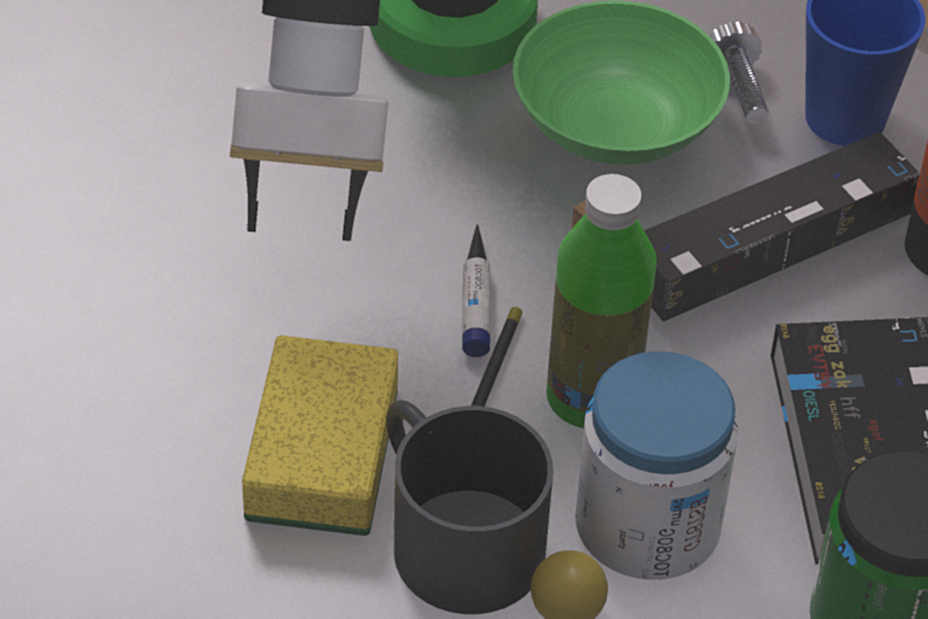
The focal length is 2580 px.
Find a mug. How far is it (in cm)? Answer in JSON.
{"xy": [470, 489], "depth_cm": 149.0}
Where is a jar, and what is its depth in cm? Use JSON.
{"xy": [655, 465], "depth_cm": 137.9}
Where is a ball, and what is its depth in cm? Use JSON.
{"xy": [569, 586], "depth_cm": 140.5}
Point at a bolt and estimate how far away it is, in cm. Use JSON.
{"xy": [739, 64], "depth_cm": 170.4}
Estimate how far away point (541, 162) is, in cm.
167.4
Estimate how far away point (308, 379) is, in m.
1.50
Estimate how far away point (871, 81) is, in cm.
163.7
